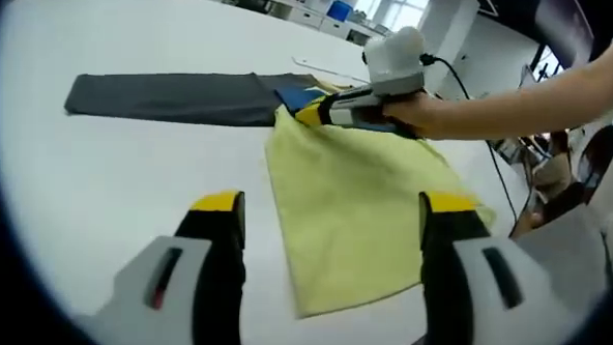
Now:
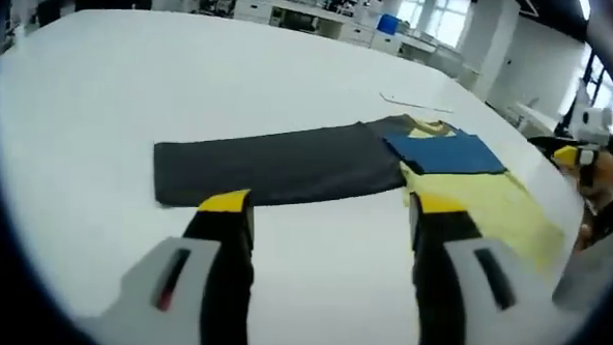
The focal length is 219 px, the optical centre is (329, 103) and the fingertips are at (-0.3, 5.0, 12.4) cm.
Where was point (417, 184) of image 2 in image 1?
[288, 126]
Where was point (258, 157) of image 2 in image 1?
[150, 88]
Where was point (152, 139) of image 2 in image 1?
[78, 73]
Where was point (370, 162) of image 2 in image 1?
[247, 102]
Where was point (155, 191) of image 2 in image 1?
[66, 102]
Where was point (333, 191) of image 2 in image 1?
[200, 117]
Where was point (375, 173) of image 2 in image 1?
[248, 111]
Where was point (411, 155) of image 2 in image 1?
[296, 105]
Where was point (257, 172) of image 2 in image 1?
[146, 98]
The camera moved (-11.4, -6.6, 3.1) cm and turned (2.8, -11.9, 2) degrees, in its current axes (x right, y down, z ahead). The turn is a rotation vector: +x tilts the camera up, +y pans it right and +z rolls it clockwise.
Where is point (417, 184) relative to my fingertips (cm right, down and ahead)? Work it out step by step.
In image 1: (288, 126)
Lens distortion: too large to triangulate
Depth by eye ≈ 27.2 cm
Right of the camera ≈ 12.3 cm
Down from the camera ≈ 11.4 cm
Offset = (right, down, depth) - fingertips = (12.3, 11.4, 27.2) - (-0.3, 5.0, 12.4) = (12.6, 6.4, 14.8) cm
Between the fingers? no
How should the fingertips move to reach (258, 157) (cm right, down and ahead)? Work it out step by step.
In image 1: (150, 88)
Lens distortion: too large to triangulate
Depth by eye ≈ 24.8 cm
Right of the camera ≈ -8.6 cm
Down from the camera ≈ 6.6 cm
Offset = (right, down, depth) - fingertips = (-8.6, 6.6, 24.8) - (-0.3, 5.0, 12.4) = (-8.3, 1.6, 12.4) cm
Between the fingers? no
